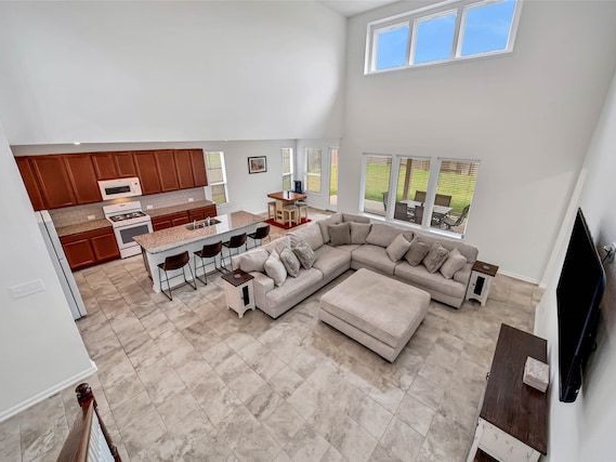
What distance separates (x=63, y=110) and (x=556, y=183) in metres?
7.34

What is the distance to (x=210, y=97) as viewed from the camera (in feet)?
13.4

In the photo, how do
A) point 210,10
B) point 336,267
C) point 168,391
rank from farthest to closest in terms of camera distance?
point 336,267
point 210,10
point 168,391

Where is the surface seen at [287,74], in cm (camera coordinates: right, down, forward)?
(-37, -292, 479)

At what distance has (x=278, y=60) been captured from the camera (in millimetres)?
4529

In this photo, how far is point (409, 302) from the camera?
3538mm

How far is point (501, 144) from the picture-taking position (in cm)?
477

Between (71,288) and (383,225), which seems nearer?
(71,288)

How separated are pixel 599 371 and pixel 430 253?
3282 mm

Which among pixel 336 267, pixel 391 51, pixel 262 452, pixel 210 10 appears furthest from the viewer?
pixel 391 51

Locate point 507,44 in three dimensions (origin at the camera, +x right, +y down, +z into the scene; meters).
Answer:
(3.49, -3.26, 4.41)

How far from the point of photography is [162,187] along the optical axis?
6.34m

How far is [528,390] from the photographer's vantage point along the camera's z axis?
207cm

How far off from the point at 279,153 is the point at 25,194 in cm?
710

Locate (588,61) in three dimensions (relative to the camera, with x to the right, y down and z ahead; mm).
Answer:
(4253, -2576, 3785)

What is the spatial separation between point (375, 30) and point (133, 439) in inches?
313

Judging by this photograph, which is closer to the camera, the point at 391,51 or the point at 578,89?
the point at 578,89

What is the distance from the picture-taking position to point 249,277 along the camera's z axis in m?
3.98

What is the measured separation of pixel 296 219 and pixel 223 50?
4.86m

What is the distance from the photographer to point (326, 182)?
29.7ft

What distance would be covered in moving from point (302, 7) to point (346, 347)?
18.9ft

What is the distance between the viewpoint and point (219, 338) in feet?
12.0
